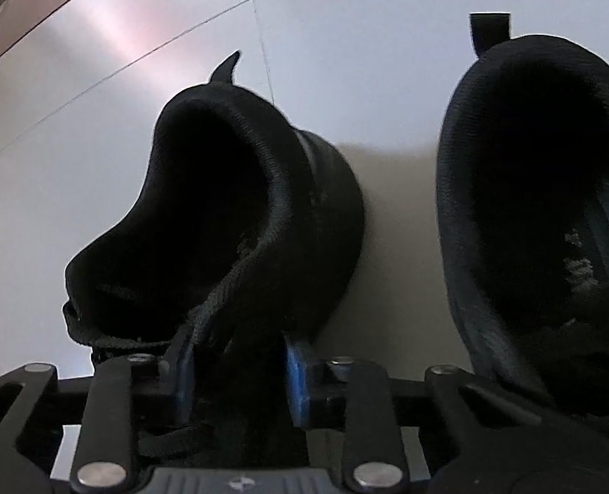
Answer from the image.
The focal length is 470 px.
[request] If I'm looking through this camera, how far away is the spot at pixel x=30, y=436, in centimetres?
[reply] About 6.5 centimetres from the camera.
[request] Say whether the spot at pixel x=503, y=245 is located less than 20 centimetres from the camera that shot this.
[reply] yes
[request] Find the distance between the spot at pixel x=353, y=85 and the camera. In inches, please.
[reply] Roughly 12.0 inches from the viewpoint.
